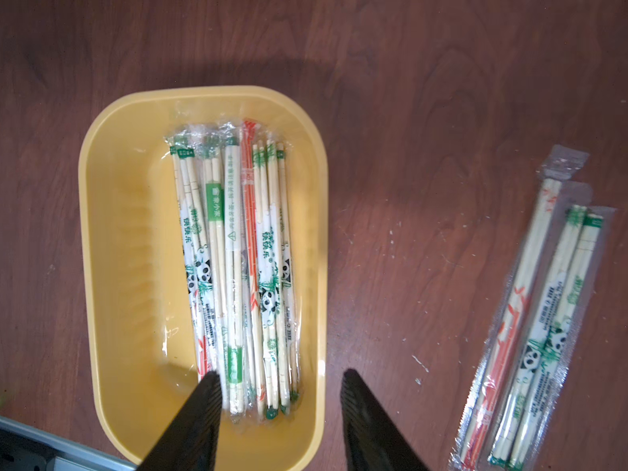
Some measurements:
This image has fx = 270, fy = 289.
Robot, how far forward along the gripper's axis is the shallow yellow plastic storage box @ (x=138, y=312) from your fingertips? -> roughly 110 mm
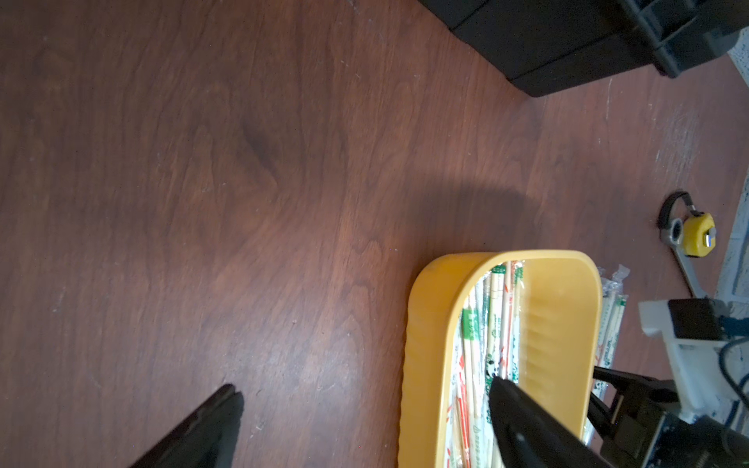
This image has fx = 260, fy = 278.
Robot, how far forward along the gripper's axis is the shallow yellow plastic tray @ (x=560, y=273) from your fingertips? -> roughly 132 mm
